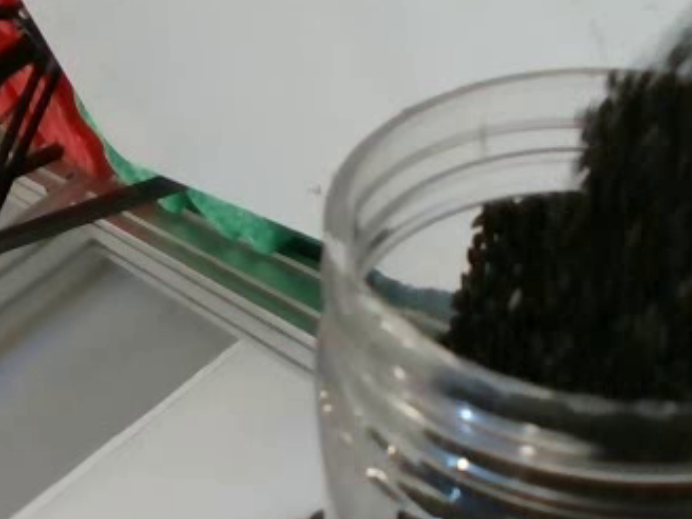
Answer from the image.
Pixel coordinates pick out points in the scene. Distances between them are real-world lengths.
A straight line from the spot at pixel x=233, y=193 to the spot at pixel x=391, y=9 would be eleven inches long.
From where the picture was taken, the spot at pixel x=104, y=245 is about forty-six inches away.
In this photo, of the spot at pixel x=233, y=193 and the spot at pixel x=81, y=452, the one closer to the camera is the spot at pixel x=233, y=193.
